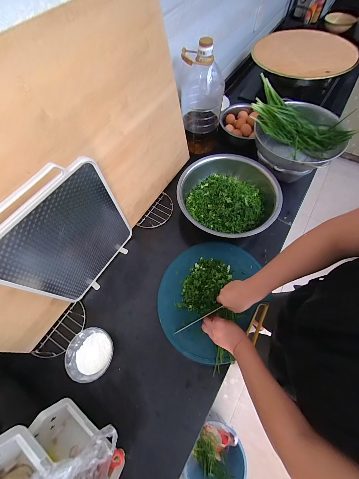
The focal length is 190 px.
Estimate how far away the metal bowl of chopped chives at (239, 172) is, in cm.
68.8
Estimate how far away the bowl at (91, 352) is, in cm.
52.7
